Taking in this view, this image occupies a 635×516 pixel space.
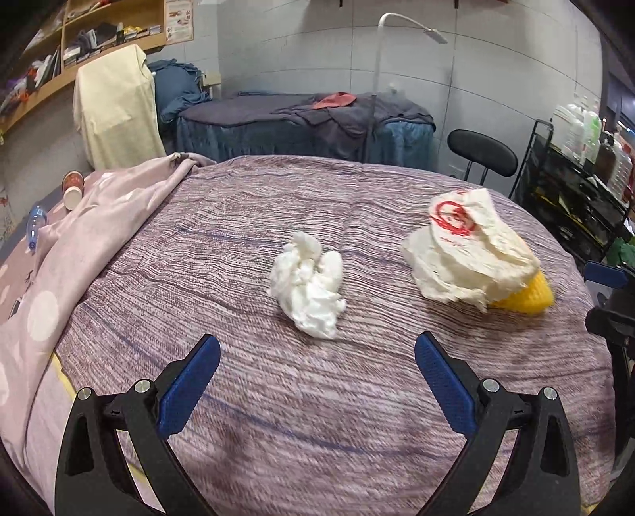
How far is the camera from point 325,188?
312 mm

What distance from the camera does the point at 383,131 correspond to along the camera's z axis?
622mm

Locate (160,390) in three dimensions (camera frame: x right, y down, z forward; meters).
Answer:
(-0.055, 0.043, 0.063)

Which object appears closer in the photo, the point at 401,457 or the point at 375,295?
the point at 401,457

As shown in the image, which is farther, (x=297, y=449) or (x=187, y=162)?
(x=187, y=162)

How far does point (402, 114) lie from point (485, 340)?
2.637 feet

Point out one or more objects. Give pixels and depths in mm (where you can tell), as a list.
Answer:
- plastic bottle [36, 224]
- white plastic bag [468, 254]: 194 mm
- yellow sponge [528, 296]
- paper cup [72, 191]

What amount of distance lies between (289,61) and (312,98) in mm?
1025

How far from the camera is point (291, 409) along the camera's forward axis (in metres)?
0.13

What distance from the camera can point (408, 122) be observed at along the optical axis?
694 mm

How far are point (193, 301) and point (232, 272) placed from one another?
0.05 m

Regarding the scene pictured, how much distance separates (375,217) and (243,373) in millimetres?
202

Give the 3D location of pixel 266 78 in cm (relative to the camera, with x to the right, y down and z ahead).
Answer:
(-42.8, -152.4, 151.5)

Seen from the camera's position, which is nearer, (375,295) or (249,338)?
(249,338)

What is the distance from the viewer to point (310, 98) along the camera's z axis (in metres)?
0.74

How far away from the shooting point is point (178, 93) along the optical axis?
135.4 centimetres

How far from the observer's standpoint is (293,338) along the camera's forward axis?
0.550 feet

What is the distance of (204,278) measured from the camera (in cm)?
21.8
